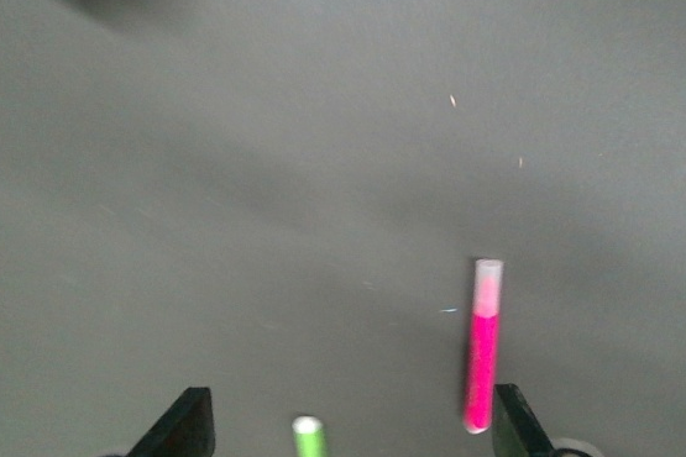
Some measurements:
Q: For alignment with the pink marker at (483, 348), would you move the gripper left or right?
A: right
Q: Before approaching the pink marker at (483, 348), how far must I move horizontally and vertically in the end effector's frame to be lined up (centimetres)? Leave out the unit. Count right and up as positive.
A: 7.6, -2.7
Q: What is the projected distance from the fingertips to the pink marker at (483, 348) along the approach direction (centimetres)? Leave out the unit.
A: 15.4
